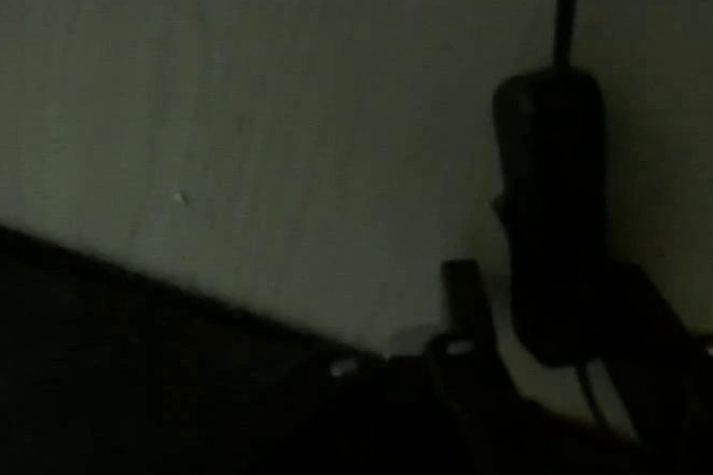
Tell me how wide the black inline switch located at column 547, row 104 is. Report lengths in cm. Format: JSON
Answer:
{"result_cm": 2.0}
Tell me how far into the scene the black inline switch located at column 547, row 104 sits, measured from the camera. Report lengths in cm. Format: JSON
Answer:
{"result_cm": 14.3}
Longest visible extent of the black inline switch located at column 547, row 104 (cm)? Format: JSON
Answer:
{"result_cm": 6.0}
